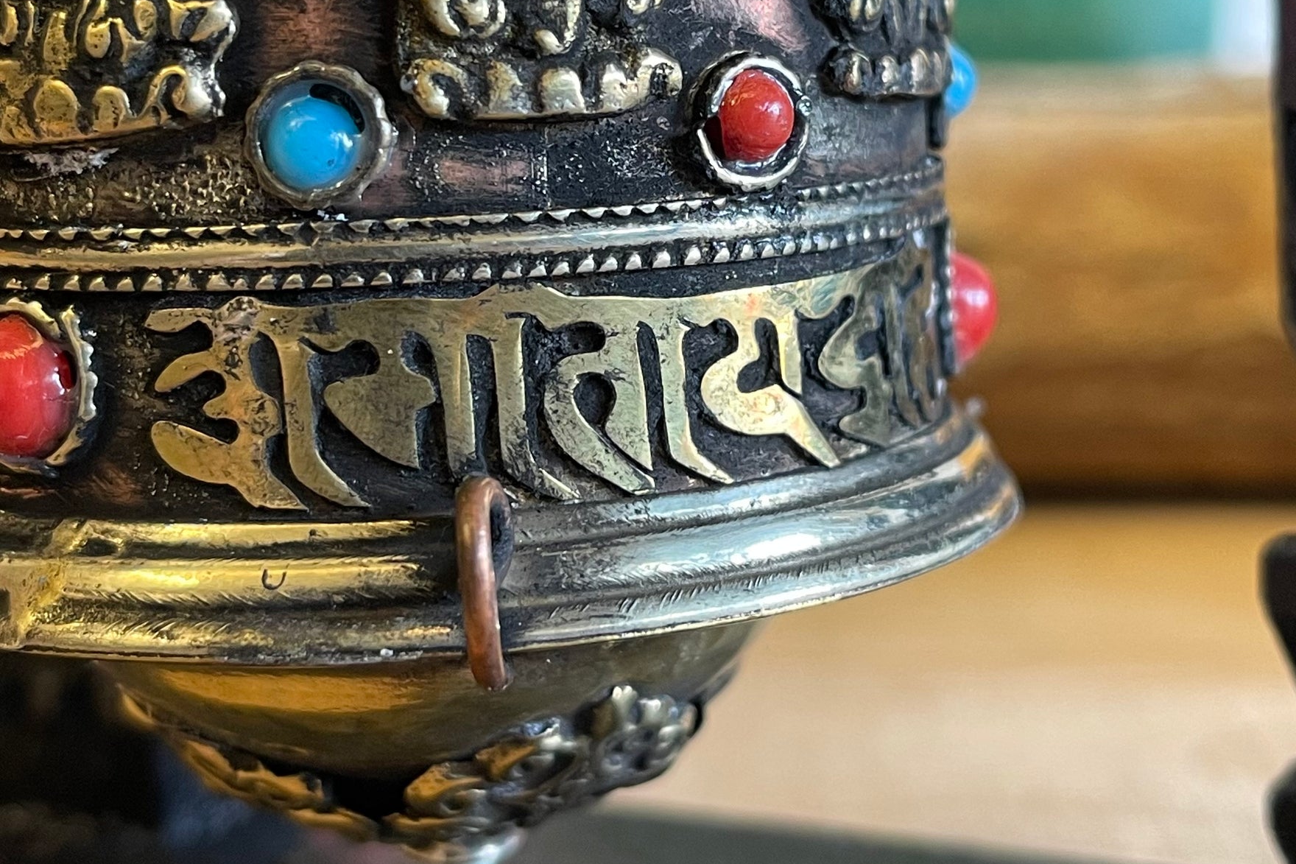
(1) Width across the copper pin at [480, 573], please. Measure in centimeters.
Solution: 0.2 centimeters
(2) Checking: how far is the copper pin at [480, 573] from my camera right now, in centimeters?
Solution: 13.9 centimeters
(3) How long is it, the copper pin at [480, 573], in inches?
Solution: 0.4 inches
